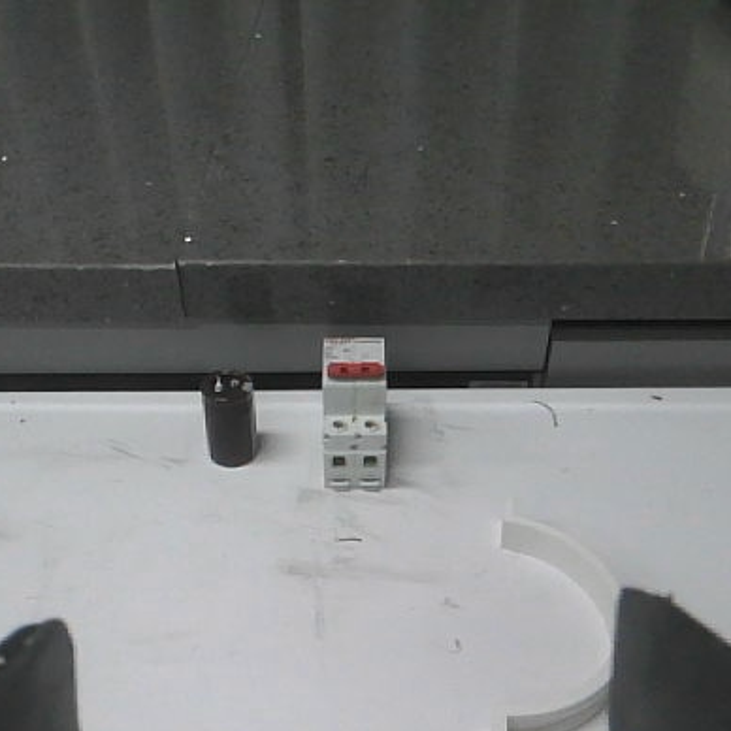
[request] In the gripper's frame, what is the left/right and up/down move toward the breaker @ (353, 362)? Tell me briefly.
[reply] Move 0.5 cm to the right and 7.1 cm down.
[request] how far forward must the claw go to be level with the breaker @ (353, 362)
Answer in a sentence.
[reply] Depth-wise, along the approach, the breaker @ (353, 362) lies in front of the fingers by 38.6 cm.
